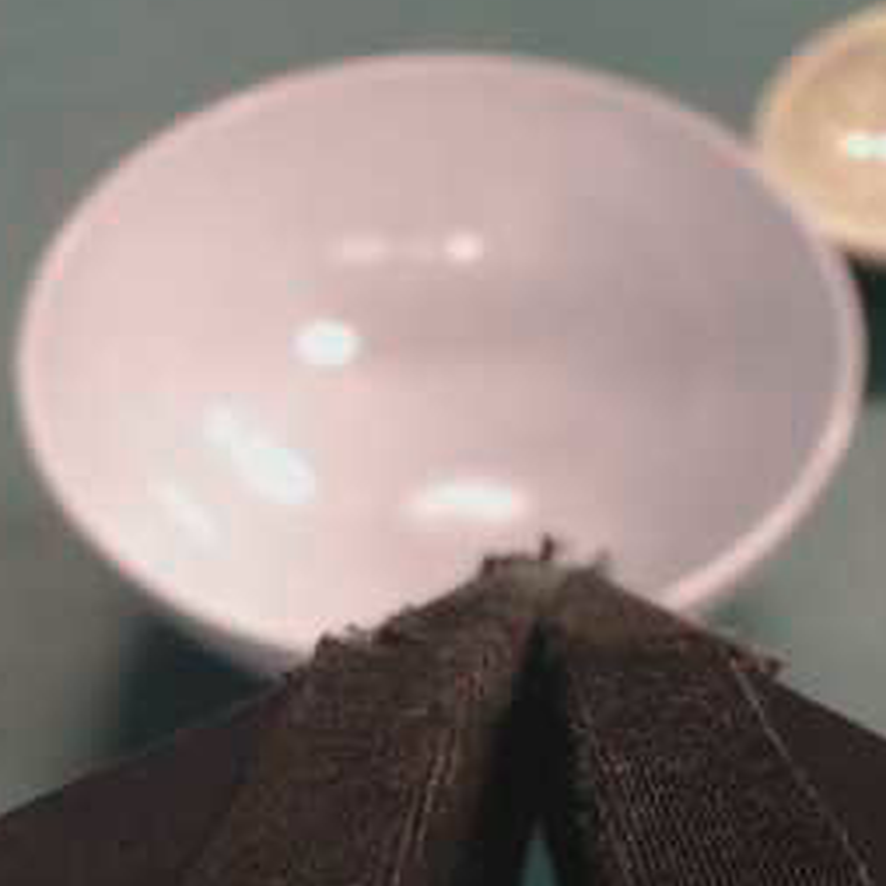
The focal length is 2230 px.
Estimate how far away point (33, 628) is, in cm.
39.6
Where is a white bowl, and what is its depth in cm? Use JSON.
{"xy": [393, 323], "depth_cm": 41.8}
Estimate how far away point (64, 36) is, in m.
0.50
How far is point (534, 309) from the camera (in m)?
0.42
